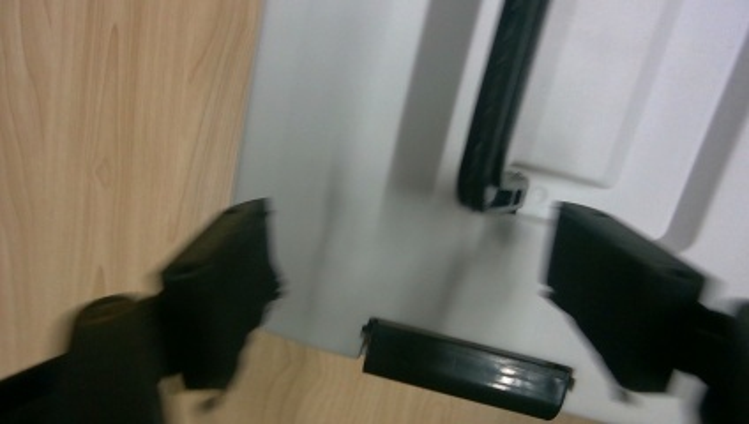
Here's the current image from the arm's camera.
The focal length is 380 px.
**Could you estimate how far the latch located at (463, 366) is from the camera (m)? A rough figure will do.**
Around 0.13 metres.

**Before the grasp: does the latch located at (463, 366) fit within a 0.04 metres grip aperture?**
Yes.

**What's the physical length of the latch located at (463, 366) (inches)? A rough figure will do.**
Around 3 inches.

